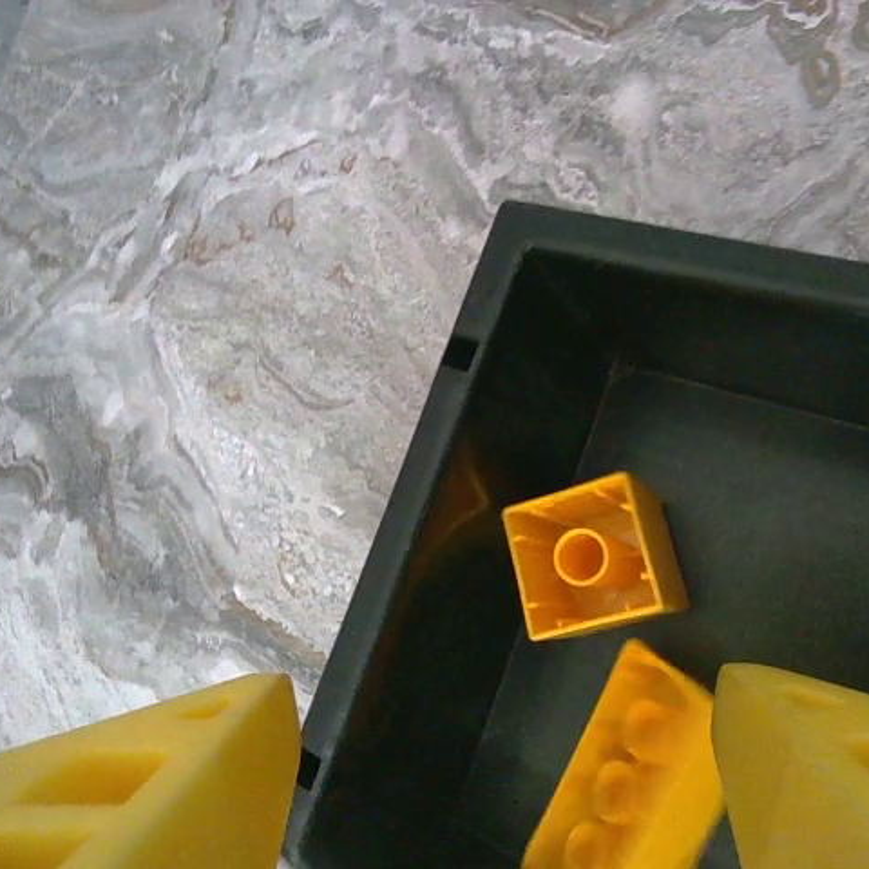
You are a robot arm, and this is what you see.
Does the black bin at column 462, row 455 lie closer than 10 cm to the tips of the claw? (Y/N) Y.
